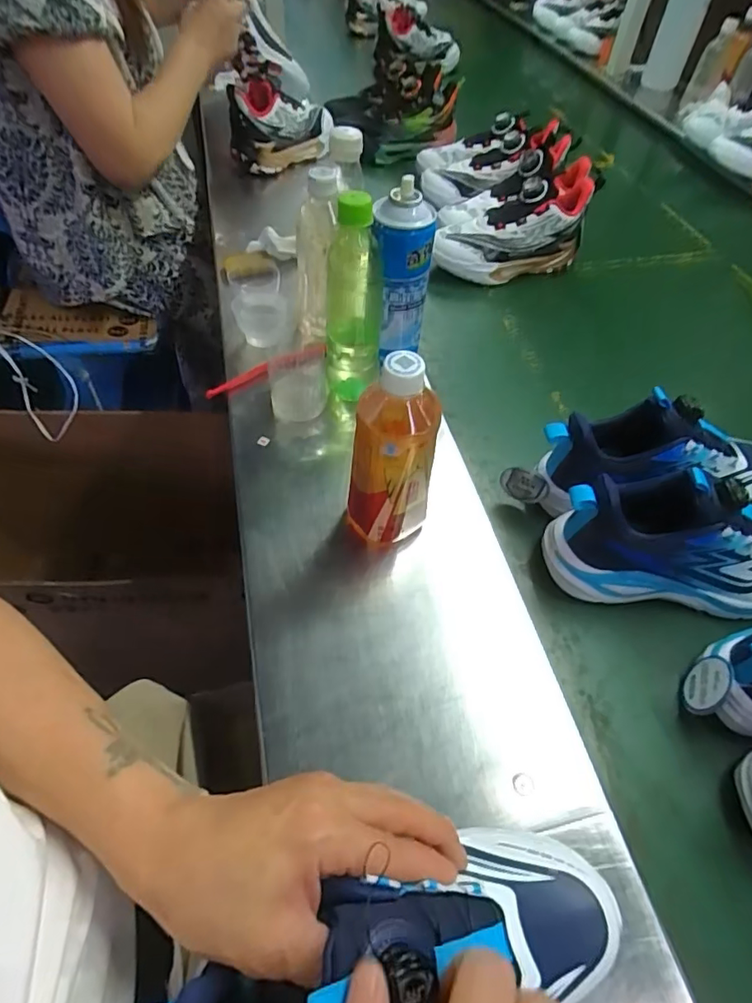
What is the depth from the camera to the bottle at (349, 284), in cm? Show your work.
Edges: (356, 190), (352, 403)
Physical size across the view ≈ 21.8 cm
Apparent size = √((356 - 352)² + (403 - 190)²) = 213 px
Focal length ≈ 530 px
Distance from the camera = focal length · physical size / apparent size = 530 · 21.8 / 213 = 54.2 cm
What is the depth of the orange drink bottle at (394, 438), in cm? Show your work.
Edges: (409, 350), (377, 548)
Physical size across the view ≈ 16.8 cm
Apparent size = √((409 - 377)² + (548 - 350)²) = 201 px
Distance from the camera = focal length · physical size / apparent size = 530 · 16.8 / 201 = 44.3 cm
